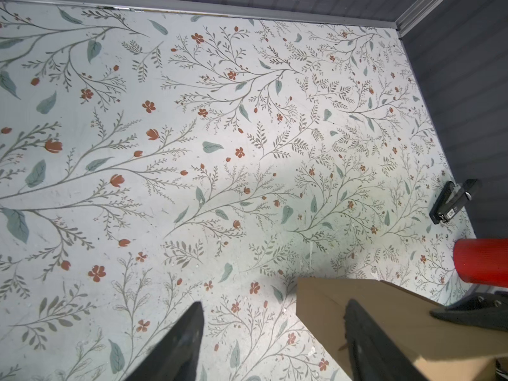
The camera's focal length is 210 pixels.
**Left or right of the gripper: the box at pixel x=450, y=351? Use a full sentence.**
For alignment with the box at pixel x=450, y=351, the direction of travel is right.

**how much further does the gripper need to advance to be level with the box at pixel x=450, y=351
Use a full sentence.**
For the fingertips to be even with the box at pixel x=450, y=351, the arm must advance 2.2 centimetres.

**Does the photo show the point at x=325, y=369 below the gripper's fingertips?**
Yes.

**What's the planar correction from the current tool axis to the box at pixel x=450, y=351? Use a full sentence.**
Move the gripper 12.3 centimetres to the right and 7.2 centimetres down.

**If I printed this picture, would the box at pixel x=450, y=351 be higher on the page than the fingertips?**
No.

